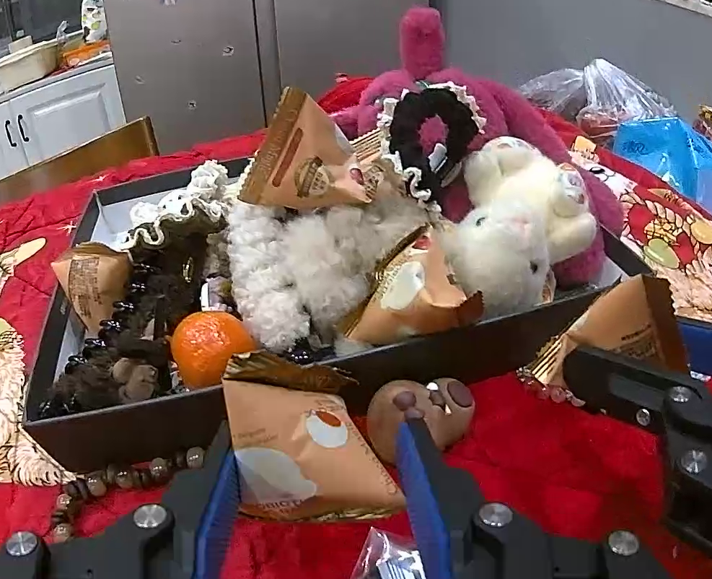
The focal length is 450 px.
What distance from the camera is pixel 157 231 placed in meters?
0.192

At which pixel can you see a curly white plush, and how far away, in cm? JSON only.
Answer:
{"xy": [299, 258], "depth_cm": 18.5}

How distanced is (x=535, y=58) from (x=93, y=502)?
1130mm

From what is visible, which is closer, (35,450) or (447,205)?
(35,450)

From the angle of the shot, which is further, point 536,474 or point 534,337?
point 534,337

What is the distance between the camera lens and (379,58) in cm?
117.2

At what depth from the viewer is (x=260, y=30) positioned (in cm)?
102.0

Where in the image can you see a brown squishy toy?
(422, 409)

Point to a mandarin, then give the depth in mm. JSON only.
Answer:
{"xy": [210, 347], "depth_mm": 165}

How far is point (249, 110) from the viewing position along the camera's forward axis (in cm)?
115.0

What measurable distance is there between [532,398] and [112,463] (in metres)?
0.190

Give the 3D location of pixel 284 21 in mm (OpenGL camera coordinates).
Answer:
(-177, 722, -1023)

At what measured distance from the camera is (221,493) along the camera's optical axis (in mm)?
85

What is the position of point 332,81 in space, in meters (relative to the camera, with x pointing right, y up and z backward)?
(-0.060, 0.596, -1.170)

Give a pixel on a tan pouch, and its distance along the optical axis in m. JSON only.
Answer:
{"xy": [305, 454], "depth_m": 0.099}

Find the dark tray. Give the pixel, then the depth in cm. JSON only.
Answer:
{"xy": [204, 417], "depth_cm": 15.6}

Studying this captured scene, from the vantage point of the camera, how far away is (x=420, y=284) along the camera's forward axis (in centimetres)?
16.1

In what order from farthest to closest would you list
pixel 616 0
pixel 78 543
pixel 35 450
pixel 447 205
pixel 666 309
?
pixel 616 0 > pixel 447 205 > pixel 35 450 > pixel 666 309 > pixel 78 543

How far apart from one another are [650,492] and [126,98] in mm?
1276

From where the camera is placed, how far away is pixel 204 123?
1.127 metres

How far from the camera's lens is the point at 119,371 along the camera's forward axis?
16.3cm

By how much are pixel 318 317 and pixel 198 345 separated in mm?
50
